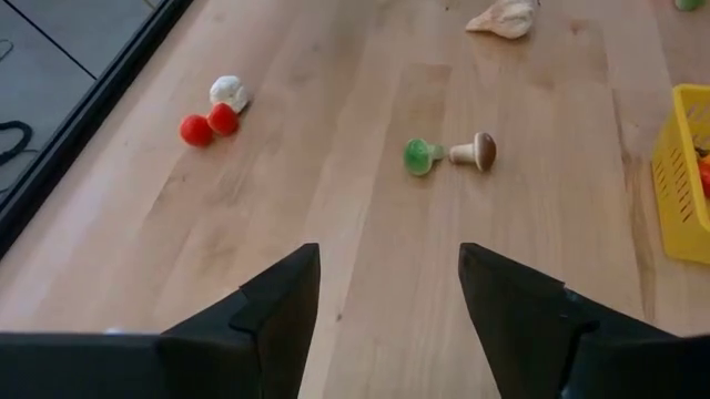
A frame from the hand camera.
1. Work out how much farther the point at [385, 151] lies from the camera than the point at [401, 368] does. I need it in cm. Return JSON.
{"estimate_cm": 8.7}
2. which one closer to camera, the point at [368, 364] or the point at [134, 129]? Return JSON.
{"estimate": "point at [368, 364]"}
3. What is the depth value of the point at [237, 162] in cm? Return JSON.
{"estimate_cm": 32.7}
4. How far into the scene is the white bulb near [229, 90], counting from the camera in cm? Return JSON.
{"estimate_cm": 34.8}
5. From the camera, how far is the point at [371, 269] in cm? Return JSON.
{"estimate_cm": 25.9}
